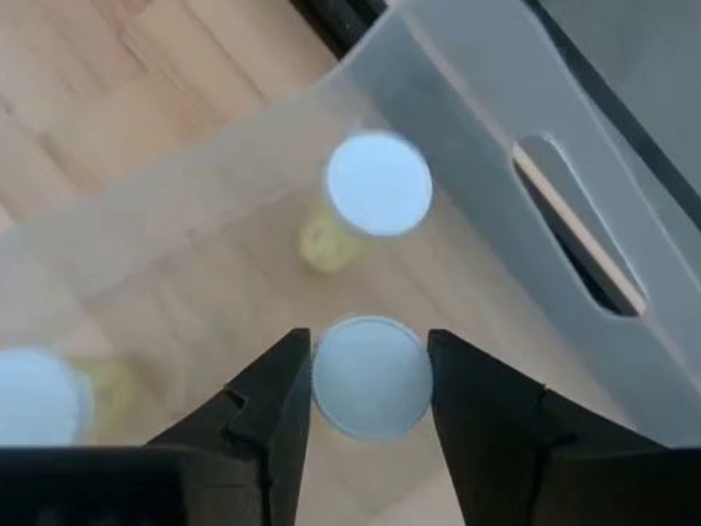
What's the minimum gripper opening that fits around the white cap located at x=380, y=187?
2.6 centimetres

